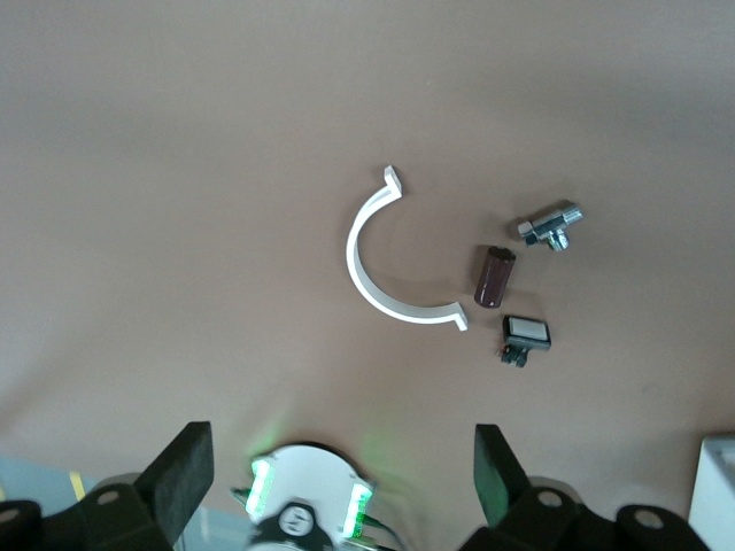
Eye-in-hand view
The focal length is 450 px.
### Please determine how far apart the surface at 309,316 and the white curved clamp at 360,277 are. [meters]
0.101 meters

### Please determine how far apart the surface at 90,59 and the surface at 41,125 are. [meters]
0.100 meters

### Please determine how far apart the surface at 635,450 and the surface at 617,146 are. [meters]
0.421 meters

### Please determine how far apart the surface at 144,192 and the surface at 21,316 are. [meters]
0.307 meters

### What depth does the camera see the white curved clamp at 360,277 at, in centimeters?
48.5 centimeters

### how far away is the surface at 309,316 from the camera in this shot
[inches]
21.5 inches

